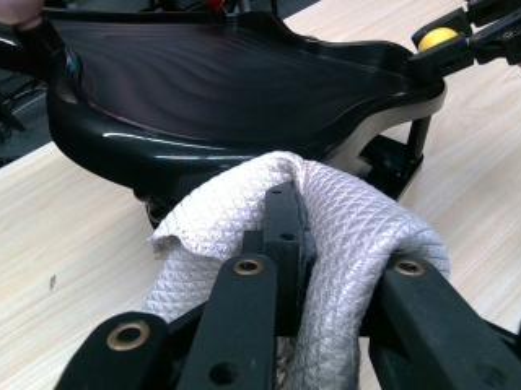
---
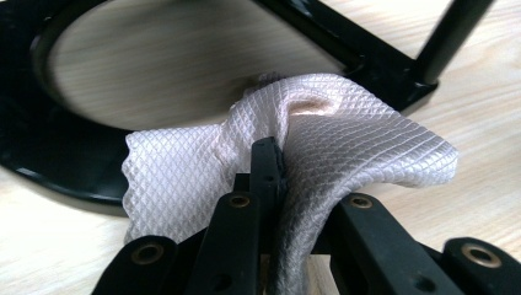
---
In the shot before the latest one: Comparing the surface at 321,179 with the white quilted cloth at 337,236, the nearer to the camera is the white quilted cloth at 337,236.
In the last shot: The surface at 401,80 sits 171mm from the camera.
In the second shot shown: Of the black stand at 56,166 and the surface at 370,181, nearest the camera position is the surface at 370,181.
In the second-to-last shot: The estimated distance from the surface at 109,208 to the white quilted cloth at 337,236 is 373mm.
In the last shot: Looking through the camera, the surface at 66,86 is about 163mm away.
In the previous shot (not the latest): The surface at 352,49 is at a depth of 308mm.
